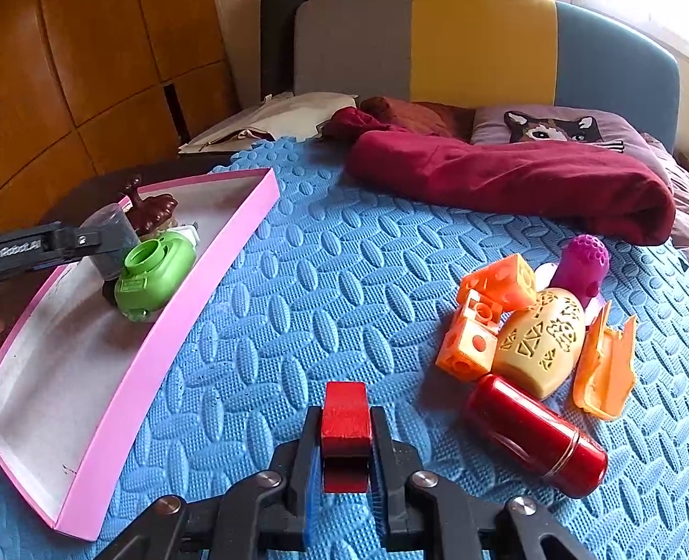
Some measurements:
[request] Which sits closer to the camera, the red cylinder seen at (537, 437) or the purple toy seen at (583, 267), in this frame?
[reply] The red cylinder
[request] Which sits closer to the camera, the pink box seen at (139, 384) or the orange case seen at (606, 368), in this frame?
[reply] The orange case
[request] Which sits closer to the camera, the blue foam mat seen at (325, 288) or the small red block seen at (345, 426), in this frame?
[reply] The small red block
[request] Which sits closer to the camera, pixel (594, 300) or the cream carved egg seen at (537, 341), in this frame?
[reply] The cream carved egg seen at (537, 341)
[request] Which sits closer to the camera, pixel (214, 331) or the dark red cloth seen at (511, 182), in this frame?
[reply] Pixel (214, 331)
[request] Which sits closer to the camera, pixel (293, 446) or pixel (332, 220), in this frame?
[reply] Pixel (293, 446)
[request] Which is nearer to the camera, would you say: pixel (570, 387) or pixel (324, 253)?
[reply] Pixel (570, 387)
[request] What's the camera depth reading for pixel (480, 381)?
[reply] 12.3 cm
